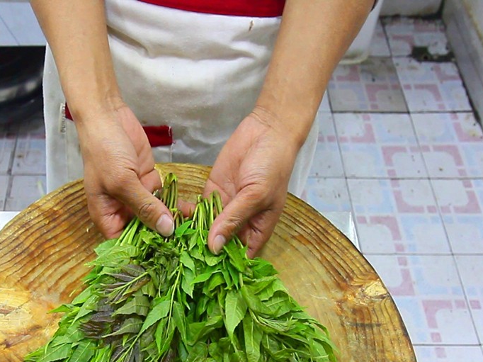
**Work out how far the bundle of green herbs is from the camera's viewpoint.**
834 millimeters

